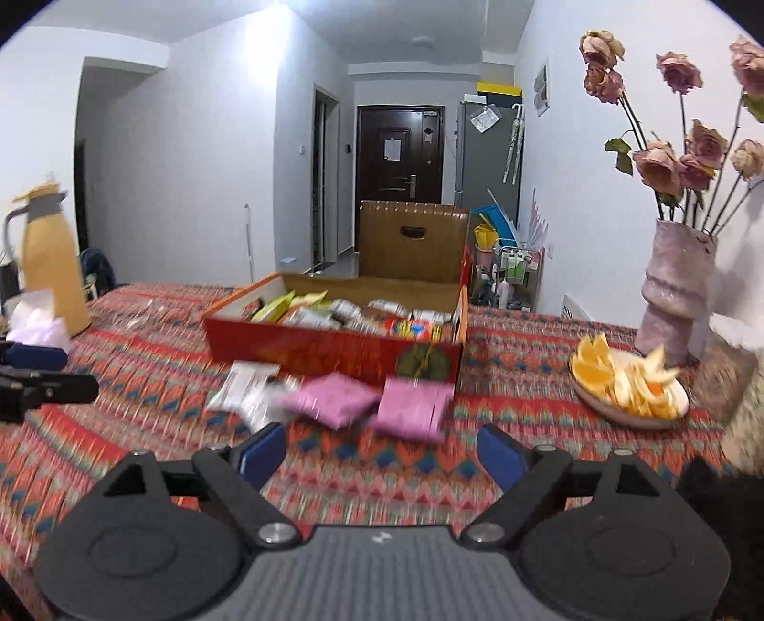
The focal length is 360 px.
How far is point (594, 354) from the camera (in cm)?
39.9
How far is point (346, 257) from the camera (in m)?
4.44
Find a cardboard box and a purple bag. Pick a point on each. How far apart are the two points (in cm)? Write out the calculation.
Cardboard box: pixel (367, 358), depth ≈ 37.6 cm
Purple bag: pixel (412, 408), depth ≈ 33.0 cm
Offset in the image plane ≈ 6.3 cm
Depth offset = 37.6 − 33.0 = 4.6 cm
Straight-line distance = √(offset in the image plane² + depth offset²) = √(6.3² + 4.6²) = 7.8 cm
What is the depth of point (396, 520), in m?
0.23
